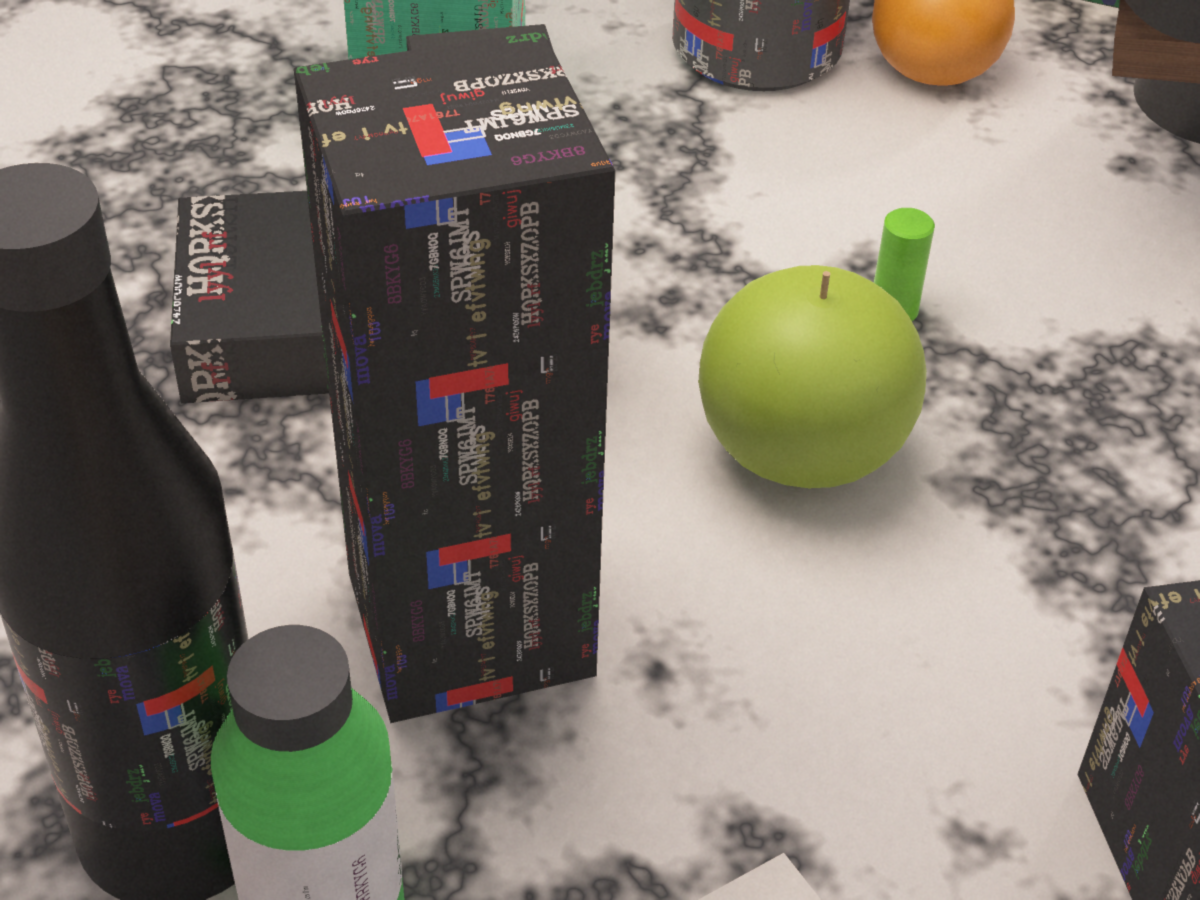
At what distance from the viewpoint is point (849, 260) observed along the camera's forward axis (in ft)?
2.460

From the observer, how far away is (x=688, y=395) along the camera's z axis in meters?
0.690

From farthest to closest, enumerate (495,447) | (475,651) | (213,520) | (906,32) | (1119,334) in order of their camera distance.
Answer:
(906,32) → (1119,334) → (475,651) → (495,447) → (213,520)

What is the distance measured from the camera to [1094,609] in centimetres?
62.0

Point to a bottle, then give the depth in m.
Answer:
(109,557), 0.431 m

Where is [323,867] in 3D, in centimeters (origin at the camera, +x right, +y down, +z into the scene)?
(-7.2, 10.9, 47.7)

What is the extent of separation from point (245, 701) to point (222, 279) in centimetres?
27.3

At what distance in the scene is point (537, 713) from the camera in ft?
1.915

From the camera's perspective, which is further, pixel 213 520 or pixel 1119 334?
pixel 1119 334

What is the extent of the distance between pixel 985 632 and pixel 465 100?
0.263 meters

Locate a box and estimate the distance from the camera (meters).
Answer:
(246, 299), 0.677 meters

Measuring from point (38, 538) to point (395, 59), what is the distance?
15.6 cm

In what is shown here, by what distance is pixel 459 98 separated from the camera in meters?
0.471

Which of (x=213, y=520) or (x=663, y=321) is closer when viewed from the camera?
(x=213, y=520)

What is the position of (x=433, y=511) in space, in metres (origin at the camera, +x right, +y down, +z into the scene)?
(-0.047, 0.017, 0.517)

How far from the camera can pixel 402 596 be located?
1.766 ft

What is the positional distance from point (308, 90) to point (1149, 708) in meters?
0.285

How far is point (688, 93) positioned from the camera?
83.2cm

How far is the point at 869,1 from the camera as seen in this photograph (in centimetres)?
89.2
